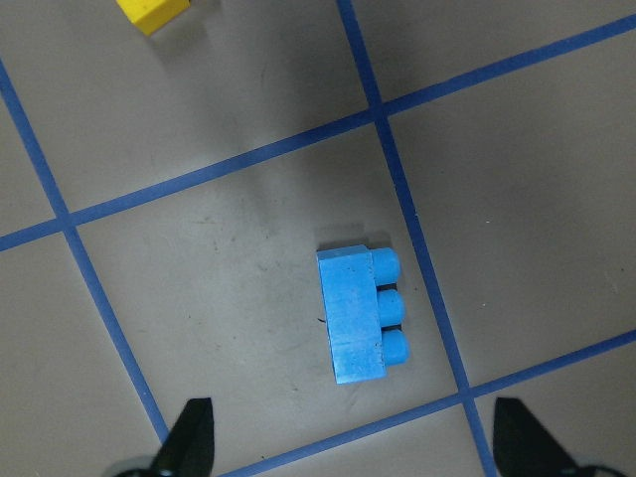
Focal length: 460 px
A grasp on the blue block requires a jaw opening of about 5.6cm.
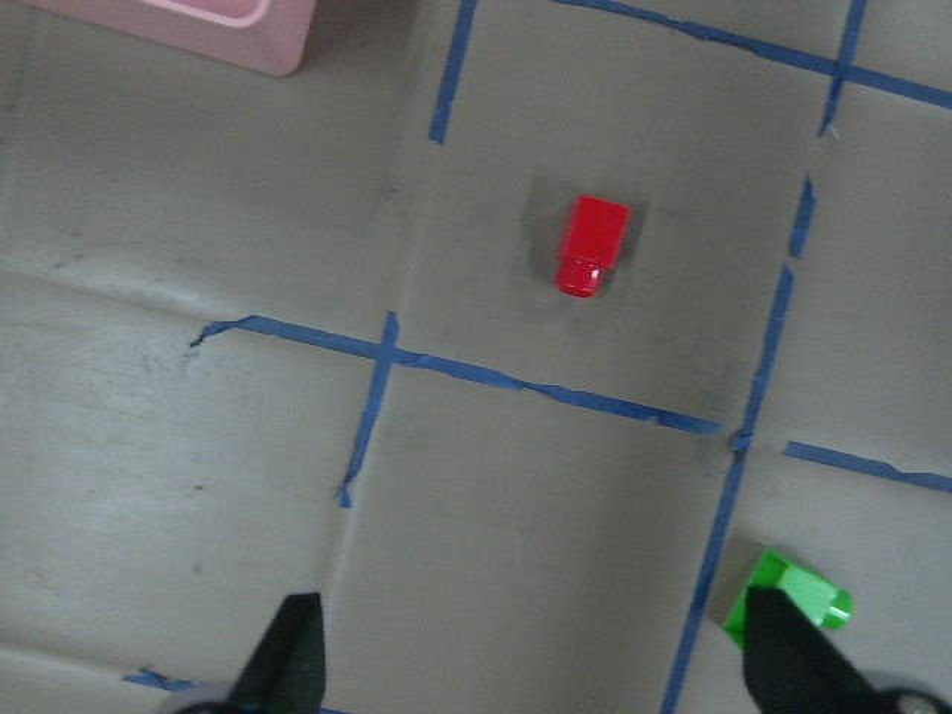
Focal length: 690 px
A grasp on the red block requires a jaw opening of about 3.1cm.
